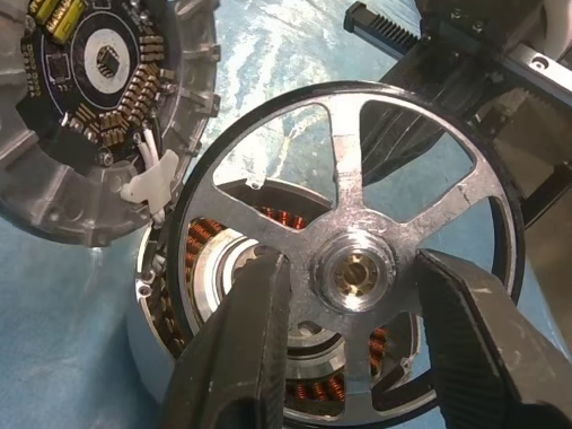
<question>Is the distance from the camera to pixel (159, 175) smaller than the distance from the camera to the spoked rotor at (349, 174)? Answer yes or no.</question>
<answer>no</answer>
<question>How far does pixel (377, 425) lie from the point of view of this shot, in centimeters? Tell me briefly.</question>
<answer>The scene depth at pixel (377, 425) is 11.2 centimetres.</answer>
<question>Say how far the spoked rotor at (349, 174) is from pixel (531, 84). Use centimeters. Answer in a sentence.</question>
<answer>The distance separating the spoked rotor at (349, 174) and pixel (531, 84) is roughly 9.6 centimetres.</answer>
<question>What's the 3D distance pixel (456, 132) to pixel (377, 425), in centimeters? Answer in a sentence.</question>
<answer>Measured in 3D, the distance from pixel (456, 132) to pixel (377, 425) is 7.6 centimetres.</answer>
